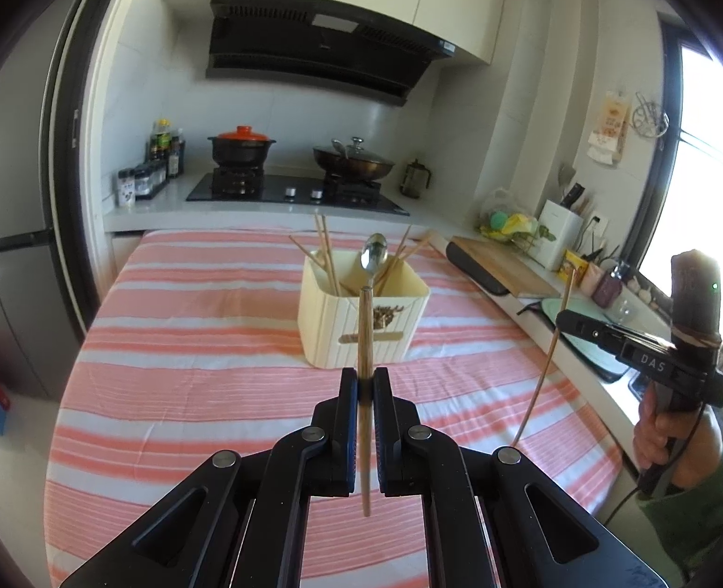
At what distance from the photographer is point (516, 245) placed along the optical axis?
1.00m

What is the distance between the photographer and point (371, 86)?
3.351 ft

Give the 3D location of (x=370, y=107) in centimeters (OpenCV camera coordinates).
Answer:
(4.2, -87.5, 115.3)

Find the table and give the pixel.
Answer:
[177, 367]

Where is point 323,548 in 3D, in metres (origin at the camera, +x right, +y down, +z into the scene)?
(-0.036, 0.237, 0.191)

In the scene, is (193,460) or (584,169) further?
(584,169)

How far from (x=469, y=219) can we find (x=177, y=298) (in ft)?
3.43

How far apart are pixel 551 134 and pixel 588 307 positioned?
0.68m

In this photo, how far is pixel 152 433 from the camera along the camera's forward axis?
0.772ft

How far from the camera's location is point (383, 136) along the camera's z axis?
125.5 cm

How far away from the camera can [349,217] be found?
832mm

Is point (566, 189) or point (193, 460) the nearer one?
point (193, 460)

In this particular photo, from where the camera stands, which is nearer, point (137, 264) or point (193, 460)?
point (193, 460)

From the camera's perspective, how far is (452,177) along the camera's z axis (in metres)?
1.13

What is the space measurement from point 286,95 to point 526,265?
1160 millimetres

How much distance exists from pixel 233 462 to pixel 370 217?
86.2cm

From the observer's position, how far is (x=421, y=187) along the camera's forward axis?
131.7cm

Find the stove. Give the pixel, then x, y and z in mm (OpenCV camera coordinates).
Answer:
[294,194], at (-211, -316, 867)

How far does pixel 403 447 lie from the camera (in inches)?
2.96
